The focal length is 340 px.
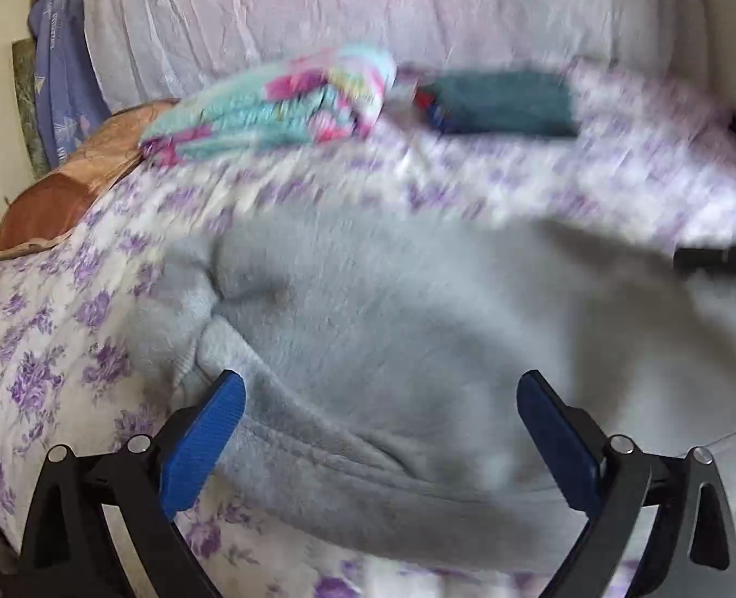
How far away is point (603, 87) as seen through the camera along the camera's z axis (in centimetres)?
53.4

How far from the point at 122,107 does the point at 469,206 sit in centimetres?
107.5

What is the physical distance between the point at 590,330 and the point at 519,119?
1.380 ft

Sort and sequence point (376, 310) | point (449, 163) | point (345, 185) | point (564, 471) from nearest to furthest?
1. point (564, 471)
2. point (376, 310)
3. point (345, 185)
4. point (449, 163)

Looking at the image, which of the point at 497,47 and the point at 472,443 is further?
the point at 497,47

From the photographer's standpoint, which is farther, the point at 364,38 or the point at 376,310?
the point at 364,38

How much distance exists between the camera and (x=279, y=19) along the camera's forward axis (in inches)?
23.63

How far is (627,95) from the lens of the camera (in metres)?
0.526

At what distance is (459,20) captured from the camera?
581 millimetres

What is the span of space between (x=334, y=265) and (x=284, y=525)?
0.105 meters

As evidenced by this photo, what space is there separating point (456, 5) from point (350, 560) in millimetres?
950

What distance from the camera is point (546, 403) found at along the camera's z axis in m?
0.086

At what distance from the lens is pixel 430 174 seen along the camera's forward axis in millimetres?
352

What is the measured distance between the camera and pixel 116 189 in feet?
1.358

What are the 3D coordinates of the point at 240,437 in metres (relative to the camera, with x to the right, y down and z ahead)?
(-0.042, 0.046, 0.097)

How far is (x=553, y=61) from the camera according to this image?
0.568m

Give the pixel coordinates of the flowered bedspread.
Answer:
[41, 338]

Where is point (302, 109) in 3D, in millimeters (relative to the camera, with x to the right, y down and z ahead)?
(-99, -277, 429)
